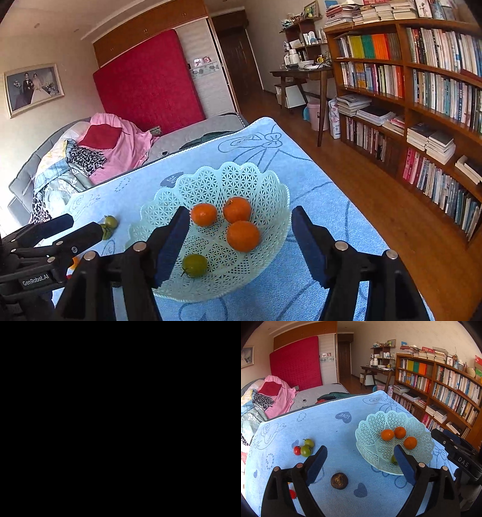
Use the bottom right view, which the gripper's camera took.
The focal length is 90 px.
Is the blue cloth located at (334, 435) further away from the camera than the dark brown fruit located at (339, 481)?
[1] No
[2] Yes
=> [2]
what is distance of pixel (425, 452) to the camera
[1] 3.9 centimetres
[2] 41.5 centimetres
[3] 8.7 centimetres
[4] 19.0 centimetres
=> [4]
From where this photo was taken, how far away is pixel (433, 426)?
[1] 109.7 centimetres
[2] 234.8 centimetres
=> [1]
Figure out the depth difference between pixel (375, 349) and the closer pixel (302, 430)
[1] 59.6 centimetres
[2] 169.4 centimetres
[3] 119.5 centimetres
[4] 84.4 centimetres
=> [2]
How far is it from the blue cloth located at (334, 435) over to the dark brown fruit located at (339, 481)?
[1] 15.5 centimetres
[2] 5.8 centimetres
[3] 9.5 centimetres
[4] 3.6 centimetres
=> [1]
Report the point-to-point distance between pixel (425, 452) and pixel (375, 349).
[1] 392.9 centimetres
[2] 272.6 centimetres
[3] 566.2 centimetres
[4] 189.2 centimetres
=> [2]
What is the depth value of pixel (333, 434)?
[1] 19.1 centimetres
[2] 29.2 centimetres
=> [2]
